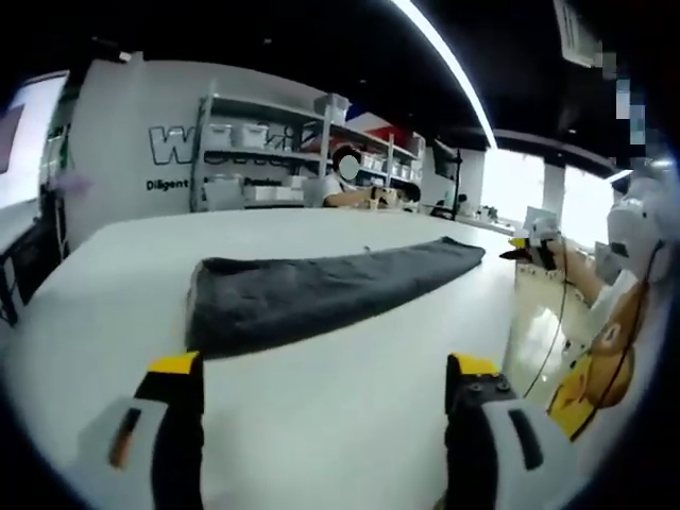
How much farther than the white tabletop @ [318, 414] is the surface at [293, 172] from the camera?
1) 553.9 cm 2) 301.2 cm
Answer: 2)
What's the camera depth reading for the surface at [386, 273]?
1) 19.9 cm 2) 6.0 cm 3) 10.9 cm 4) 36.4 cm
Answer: 4)
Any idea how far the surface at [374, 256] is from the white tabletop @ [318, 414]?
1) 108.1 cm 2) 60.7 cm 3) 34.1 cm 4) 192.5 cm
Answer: 3)
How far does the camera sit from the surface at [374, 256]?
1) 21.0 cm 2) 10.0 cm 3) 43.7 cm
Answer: 3)
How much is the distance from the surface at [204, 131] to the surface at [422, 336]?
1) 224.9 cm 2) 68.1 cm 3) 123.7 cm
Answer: 1)
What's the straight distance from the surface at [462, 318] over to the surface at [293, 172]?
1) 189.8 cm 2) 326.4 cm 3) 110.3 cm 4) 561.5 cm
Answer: 2)
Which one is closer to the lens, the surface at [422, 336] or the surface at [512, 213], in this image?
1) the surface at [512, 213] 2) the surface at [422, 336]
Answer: 2)
